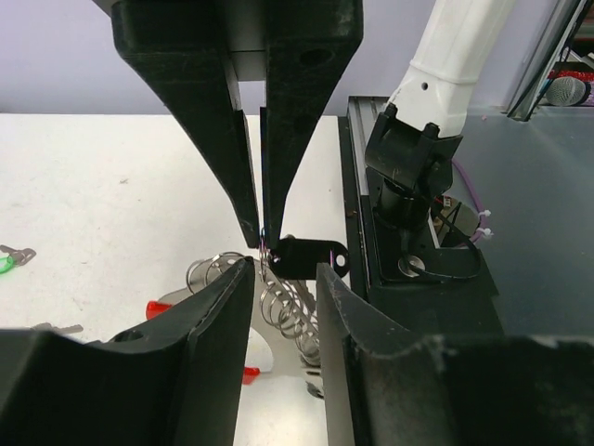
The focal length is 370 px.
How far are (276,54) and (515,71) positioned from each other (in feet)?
2.225

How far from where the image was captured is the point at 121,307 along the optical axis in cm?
39.1

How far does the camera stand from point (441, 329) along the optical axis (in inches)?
14.55

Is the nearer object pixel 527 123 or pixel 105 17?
pixel 105 17

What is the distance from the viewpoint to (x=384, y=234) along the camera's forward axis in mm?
444

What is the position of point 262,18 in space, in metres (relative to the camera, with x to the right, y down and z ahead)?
(-0.008, -0.052, 0.091)

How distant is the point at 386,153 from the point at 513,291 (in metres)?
0.211

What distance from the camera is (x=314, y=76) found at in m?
0.097

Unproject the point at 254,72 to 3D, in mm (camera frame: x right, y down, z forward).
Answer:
(-14, -55, 129)

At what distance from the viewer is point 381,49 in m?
0.607

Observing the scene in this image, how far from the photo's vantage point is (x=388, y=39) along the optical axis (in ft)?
1.951

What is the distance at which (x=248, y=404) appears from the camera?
32.4 centimetres

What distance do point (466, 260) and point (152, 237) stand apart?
38.2cm

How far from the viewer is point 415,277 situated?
404mm

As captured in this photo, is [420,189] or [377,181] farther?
[377,181]

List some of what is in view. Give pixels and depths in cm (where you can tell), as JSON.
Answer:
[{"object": "green key", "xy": [5, 264]}, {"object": "black base rail", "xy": [407, 279], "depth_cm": 40.4}]

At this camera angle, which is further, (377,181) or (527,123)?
(527,123)

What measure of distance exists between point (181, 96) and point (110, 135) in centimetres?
59.1
